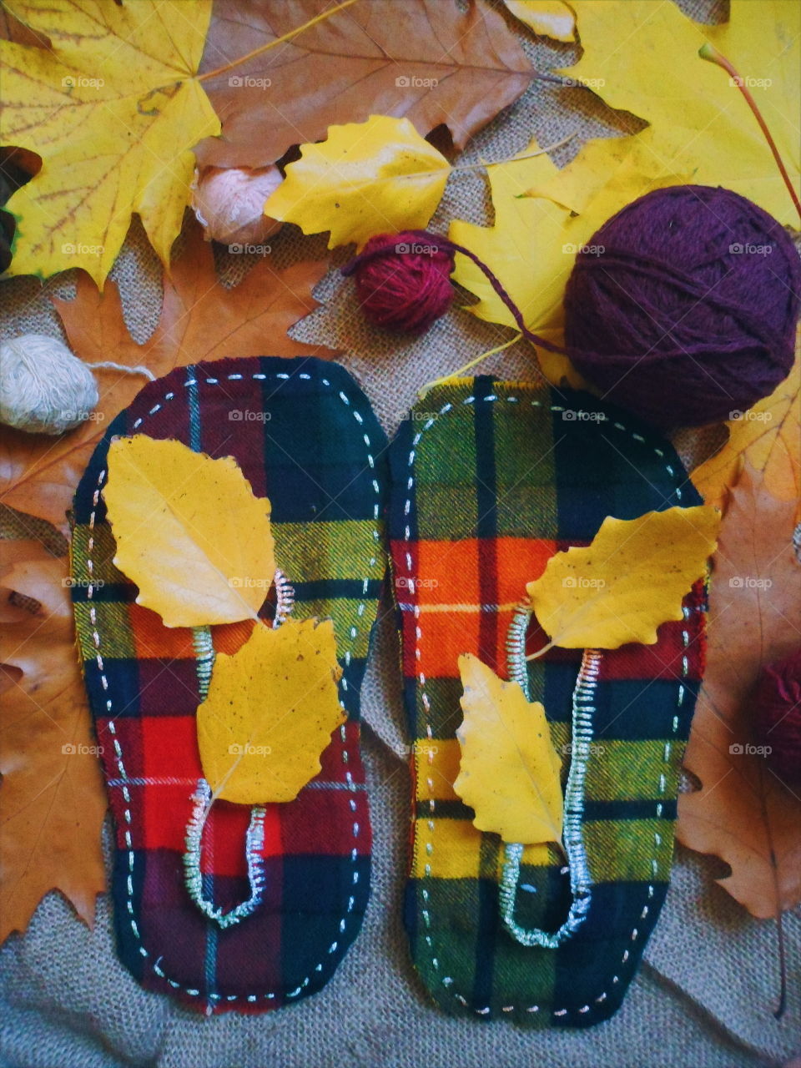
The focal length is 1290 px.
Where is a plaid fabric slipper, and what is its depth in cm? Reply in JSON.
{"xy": [158, 682], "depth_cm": 49.1}
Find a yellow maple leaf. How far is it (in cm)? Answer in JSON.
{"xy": [550, 231], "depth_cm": 49.0}
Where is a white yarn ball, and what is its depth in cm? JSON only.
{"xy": [235, 203], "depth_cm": 48.0}
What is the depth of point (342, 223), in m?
0.48
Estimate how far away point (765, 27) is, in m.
0.48
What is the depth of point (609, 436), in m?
0.49
